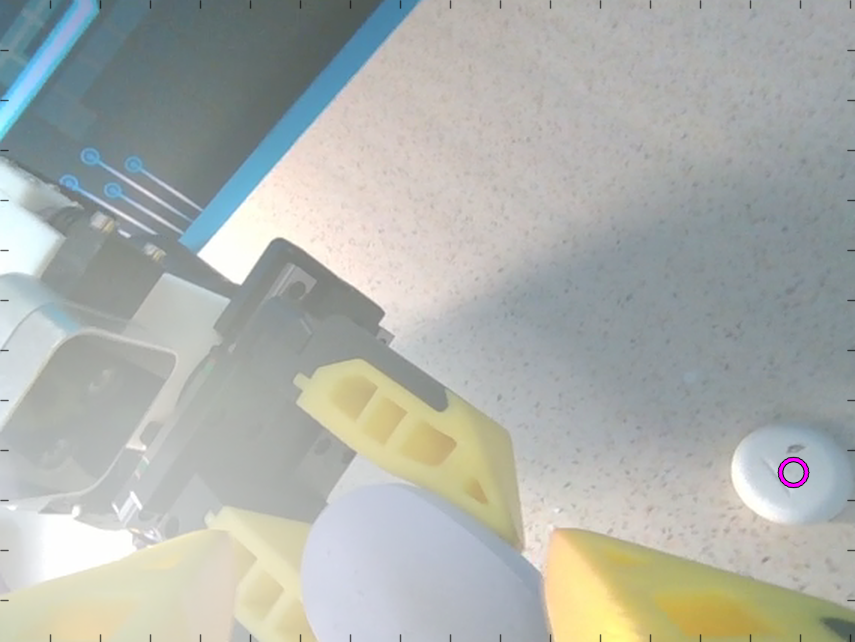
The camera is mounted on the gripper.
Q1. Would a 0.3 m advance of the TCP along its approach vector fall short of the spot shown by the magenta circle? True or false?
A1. false

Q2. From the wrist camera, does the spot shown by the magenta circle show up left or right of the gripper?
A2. right

